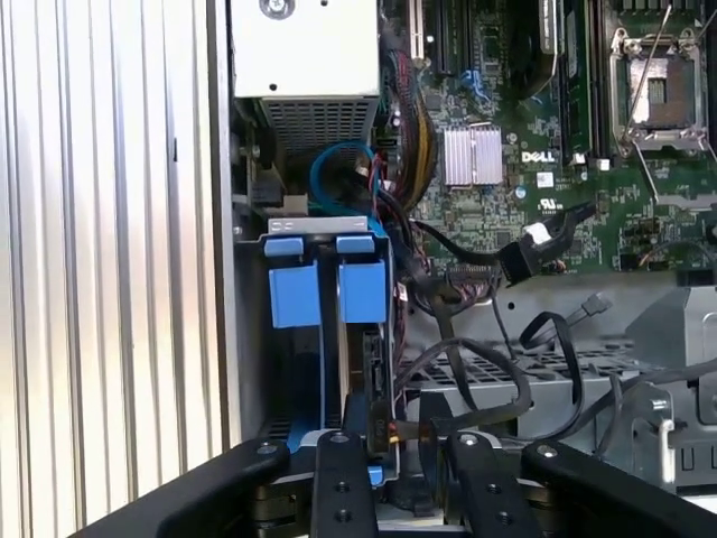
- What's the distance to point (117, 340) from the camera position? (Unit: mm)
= 339
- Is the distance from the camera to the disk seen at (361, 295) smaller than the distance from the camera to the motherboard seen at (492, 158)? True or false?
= True.
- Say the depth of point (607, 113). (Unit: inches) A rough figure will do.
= 13
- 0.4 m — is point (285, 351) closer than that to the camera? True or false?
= True.
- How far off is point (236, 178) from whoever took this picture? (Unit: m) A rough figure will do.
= 0.21
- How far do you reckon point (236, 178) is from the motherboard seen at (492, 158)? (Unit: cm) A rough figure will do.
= 20
